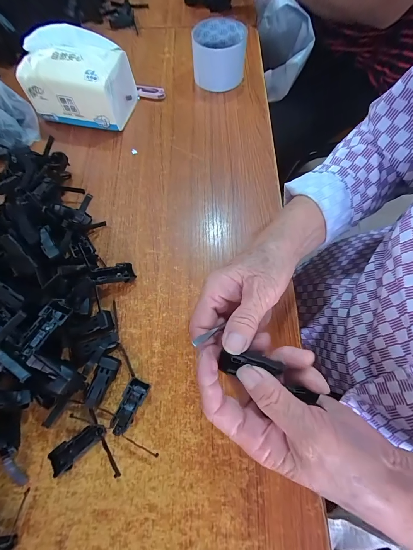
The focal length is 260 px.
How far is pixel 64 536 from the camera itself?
8.61 inches

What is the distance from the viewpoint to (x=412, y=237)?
0.725 feet

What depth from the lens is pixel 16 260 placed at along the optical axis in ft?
0.81

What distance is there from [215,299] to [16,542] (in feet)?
0.87

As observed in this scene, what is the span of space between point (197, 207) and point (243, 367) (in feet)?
0.75

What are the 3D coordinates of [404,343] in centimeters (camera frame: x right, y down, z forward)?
(17.9, 6.2, 23.3)

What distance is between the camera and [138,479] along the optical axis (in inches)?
9.18

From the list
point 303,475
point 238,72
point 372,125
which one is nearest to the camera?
point 303,475

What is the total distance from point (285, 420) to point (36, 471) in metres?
0.24

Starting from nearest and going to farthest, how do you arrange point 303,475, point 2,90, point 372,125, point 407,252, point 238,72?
point 303,475, point 407,252, point 372,125, point 2,90, point 238,72

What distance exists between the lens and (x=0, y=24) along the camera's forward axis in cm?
42.8

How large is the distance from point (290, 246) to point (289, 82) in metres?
0.55

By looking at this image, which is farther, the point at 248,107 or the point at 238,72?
the point at 238,72

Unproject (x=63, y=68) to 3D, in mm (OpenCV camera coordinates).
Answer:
(-189, -272, 339)

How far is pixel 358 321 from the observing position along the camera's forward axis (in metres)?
0.28

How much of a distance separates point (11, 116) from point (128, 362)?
1.307 ft

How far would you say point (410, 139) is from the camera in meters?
0.24

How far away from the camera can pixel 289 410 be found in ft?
0.54

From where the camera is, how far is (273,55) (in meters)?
0.64

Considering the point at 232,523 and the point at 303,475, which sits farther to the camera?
the point at 232,523

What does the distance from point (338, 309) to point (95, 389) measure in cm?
28.1

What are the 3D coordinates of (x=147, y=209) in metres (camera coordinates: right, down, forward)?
(-0.079, -0.088, 0.344)

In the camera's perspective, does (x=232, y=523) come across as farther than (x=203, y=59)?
No
